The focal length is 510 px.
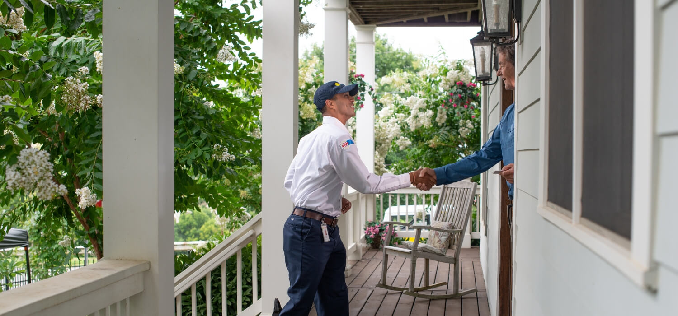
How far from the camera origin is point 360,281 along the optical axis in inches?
203

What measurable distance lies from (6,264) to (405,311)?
11.5 feet

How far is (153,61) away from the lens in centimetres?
178

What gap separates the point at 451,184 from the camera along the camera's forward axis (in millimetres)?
5848

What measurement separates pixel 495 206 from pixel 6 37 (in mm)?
3075

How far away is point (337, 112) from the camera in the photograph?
10.1 feet

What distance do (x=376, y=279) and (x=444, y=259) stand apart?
103 cm

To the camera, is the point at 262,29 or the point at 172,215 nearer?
the point at 172,215

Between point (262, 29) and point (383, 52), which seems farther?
point (383, 52)

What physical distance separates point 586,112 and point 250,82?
391 cm

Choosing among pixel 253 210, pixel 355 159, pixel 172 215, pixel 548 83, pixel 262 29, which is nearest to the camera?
pixel 548 83

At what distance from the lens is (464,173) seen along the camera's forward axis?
3.13m

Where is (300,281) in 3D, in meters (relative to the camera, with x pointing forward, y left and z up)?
(2.66, 0.20, -0.65)

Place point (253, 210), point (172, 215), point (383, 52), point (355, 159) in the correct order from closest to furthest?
1. point (172, 215)
2. point (355, 159)
3. point (253, 210)
4. point (383, 52)

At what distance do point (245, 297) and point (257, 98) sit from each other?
180cm

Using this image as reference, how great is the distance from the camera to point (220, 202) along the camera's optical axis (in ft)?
14.7

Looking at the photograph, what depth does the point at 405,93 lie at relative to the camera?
899 cm

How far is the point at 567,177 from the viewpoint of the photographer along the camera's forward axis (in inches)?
47.6

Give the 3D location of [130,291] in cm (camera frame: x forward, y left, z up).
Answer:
(172, 71, -45)

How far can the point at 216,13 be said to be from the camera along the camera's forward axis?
3793 millimetres

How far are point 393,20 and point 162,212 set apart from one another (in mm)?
5525

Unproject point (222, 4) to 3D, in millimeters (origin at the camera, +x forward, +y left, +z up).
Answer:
(4016, 922, 1219)

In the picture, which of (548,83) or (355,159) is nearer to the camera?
(548,83)
